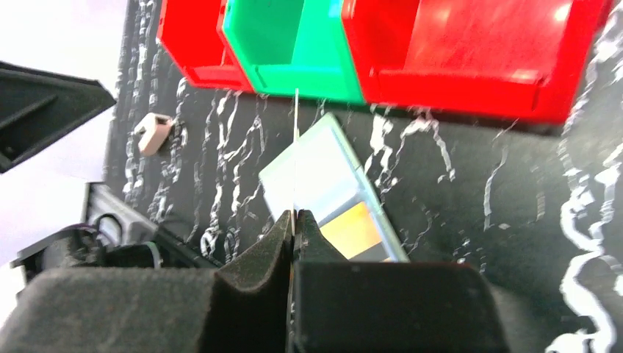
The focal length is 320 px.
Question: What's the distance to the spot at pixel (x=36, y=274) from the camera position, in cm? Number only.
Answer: 35.4

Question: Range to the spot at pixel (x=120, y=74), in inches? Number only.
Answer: 23.5

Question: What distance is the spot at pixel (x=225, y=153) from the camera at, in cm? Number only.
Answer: 38.0

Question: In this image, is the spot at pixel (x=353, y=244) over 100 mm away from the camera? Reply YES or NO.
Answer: YES

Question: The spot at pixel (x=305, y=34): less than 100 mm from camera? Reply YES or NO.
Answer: NO

